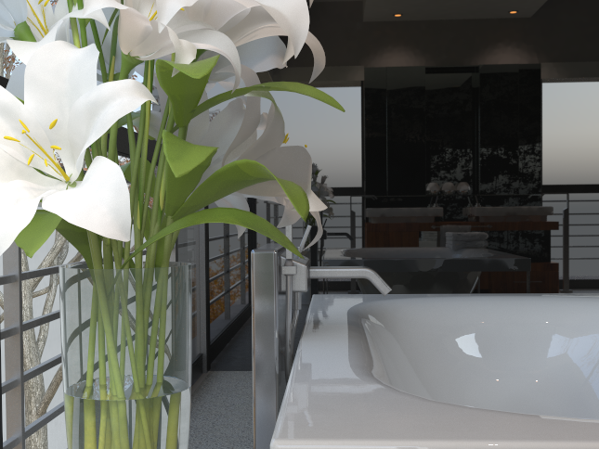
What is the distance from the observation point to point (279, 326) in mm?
1926

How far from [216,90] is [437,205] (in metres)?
1.26

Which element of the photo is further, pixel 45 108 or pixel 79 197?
pixel 45 108

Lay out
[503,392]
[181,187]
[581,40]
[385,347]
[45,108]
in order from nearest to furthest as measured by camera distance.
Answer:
[45,108] < [181,187] < [385,347] < [503,392] < [581,40]

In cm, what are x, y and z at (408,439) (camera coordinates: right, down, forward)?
(14, 27, 105)

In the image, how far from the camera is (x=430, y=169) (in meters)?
4.13

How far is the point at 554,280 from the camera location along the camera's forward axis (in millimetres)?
4112

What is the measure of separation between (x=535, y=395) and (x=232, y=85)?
2.01m

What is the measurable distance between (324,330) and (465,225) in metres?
2.23

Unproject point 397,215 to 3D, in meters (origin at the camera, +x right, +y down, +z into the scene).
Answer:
(0.49, -0.04, 4.14)

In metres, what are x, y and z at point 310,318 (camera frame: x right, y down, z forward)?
(0.03, 0.26, 2.29)

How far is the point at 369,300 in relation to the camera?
278 cm

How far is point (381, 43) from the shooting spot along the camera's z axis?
414cm

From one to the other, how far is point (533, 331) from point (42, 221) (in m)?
2.29

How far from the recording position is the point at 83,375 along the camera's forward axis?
82 centimetres

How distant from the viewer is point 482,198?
13.5 ft

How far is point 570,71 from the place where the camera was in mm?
4099

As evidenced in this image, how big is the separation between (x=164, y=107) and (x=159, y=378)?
336 mm

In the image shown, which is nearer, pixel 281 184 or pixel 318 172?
pixel 281 184

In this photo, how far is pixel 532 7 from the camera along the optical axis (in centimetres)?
411

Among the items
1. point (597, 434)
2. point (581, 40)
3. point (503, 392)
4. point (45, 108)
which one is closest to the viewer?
point (45, 108)

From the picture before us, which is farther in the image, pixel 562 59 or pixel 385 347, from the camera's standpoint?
pixel 562 59

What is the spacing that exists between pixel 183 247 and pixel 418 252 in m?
2.39
